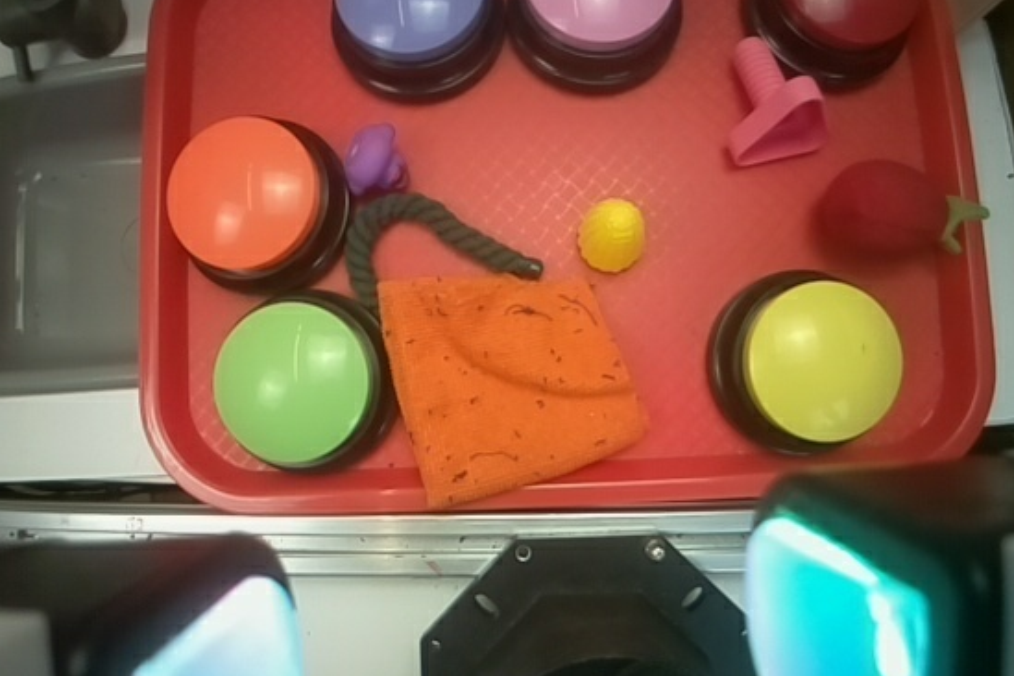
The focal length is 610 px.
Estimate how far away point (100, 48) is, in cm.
30.1
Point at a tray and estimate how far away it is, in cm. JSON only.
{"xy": [191, 457], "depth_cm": 28.5}
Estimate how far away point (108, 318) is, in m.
0.298
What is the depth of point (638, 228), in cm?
27.8
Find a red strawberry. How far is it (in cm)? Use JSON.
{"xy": [885, 211], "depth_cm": 26.5}
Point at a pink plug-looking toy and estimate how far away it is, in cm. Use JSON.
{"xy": [776, 113], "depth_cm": 27.4}
